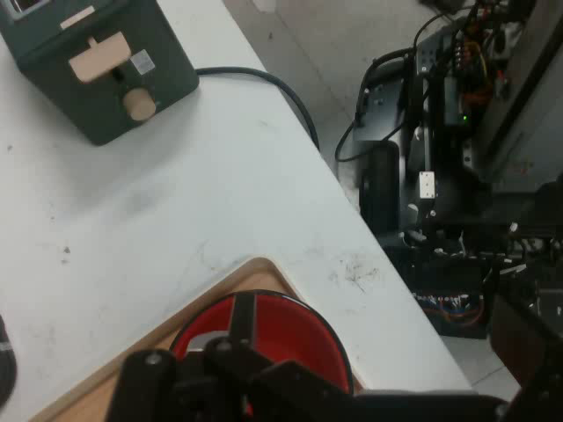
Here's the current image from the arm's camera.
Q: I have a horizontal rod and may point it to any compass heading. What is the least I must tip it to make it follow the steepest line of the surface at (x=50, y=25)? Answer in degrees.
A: 2°
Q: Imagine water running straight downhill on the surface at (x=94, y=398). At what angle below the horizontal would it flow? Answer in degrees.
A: 3°
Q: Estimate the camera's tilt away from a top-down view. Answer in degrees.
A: 19°
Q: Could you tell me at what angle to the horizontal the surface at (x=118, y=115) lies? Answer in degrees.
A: 90°
